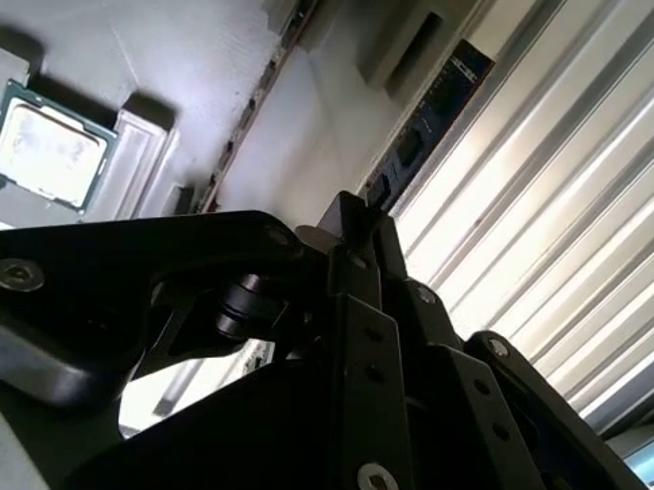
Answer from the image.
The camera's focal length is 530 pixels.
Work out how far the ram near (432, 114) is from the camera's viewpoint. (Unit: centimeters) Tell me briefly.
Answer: The distance from the camera to the ram near (432, 114) is 13.5 cm.
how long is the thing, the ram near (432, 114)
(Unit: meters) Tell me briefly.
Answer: Along its longest axis, the ram near (432, 114) measures 0.049 m.
